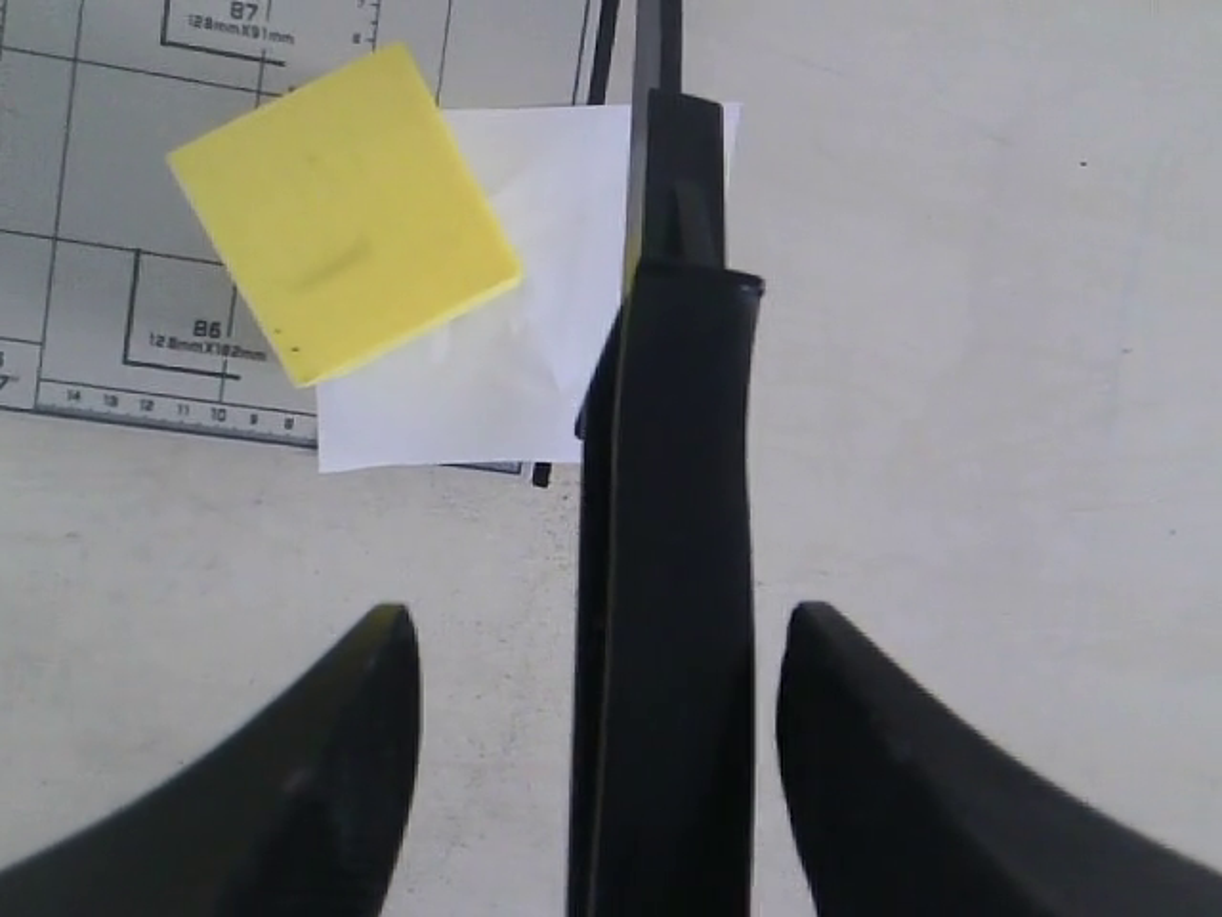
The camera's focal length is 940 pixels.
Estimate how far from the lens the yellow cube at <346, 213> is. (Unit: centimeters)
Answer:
About 22 cm from the camera.
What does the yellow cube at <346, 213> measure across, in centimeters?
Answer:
That'd be about 6 cm.
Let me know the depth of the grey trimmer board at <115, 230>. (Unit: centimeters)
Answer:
The camera is 27 cm from the grey trimmer board at <115, 230>.
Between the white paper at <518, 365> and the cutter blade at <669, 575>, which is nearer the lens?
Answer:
That would be the cutter blade.
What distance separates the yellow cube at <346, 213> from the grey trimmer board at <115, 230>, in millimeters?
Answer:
About 96 mm.
